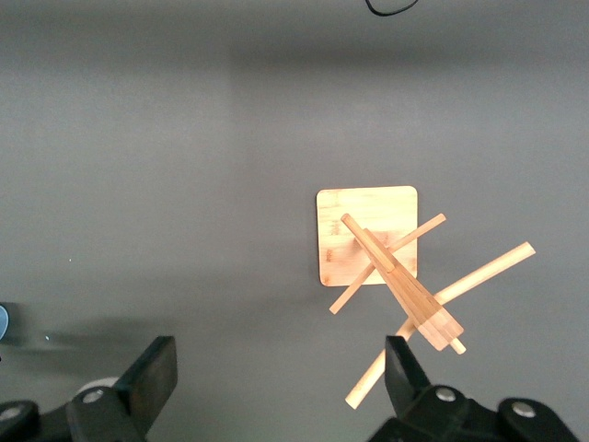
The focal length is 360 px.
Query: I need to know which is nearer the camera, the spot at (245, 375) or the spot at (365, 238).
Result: The spot at (365, 238).
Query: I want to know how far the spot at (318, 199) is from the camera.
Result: 57.4 centimeters.
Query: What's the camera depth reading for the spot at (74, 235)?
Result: 59.9 centimeters.
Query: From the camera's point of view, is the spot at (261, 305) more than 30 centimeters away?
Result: Yes.
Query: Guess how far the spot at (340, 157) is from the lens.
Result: 57.5 centimeters.
